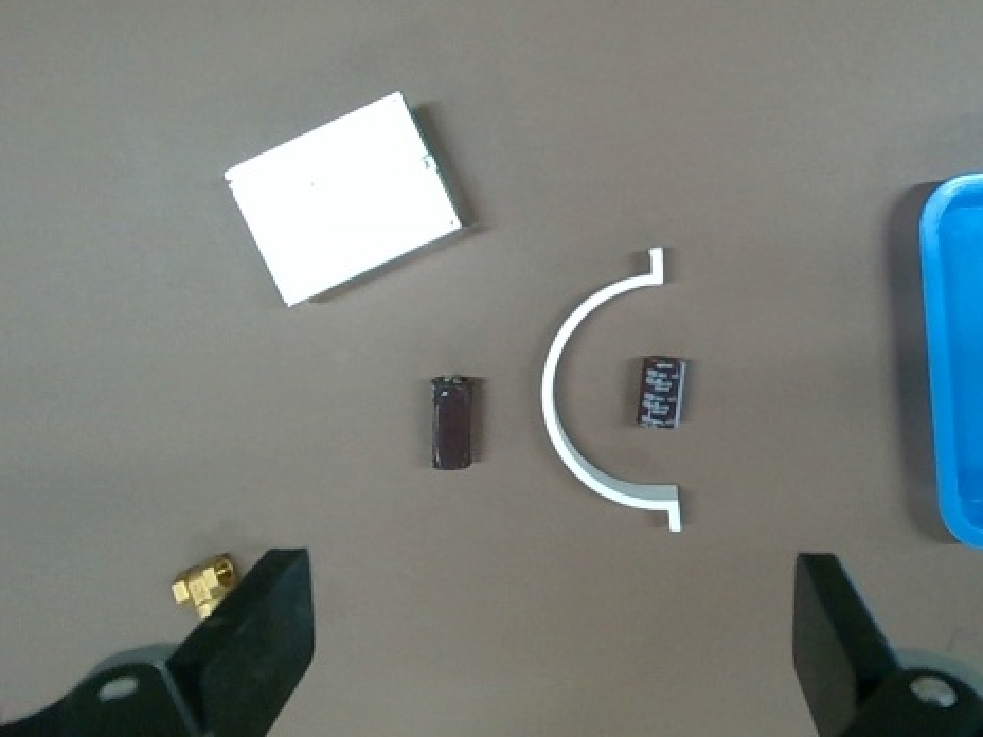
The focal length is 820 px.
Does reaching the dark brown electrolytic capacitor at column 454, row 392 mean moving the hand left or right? left
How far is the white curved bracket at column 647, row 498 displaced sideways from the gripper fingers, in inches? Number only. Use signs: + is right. 1.6
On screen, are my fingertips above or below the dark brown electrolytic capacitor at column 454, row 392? below
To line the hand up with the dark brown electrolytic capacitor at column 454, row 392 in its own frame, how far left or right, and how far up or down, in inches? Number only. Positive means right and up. -3.7, -1.8
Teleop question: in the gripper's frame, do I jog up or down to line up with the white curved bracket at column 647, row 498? down
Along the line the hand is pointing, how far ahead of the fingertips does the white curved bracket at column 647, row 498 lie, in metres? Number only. 0.404
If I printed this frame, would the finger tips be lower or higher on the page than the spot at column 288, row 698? higher
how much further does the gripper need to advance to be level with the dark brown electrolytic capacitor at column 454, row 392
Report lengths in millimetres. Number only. 402
